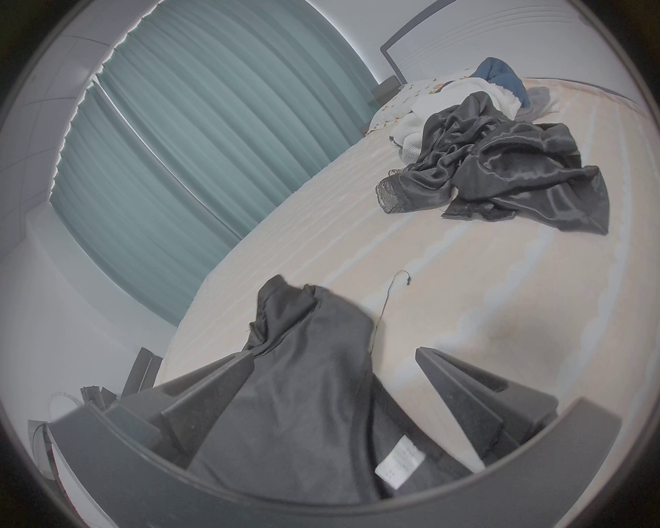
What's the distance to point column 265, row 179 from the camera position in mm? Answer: Estimated at 1269 mm.
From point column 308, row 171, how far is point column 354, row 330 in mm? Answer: They're about 1417 mm apart.
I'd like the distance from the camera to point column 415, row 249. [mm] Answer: It's roughly 185 mm from the lens.
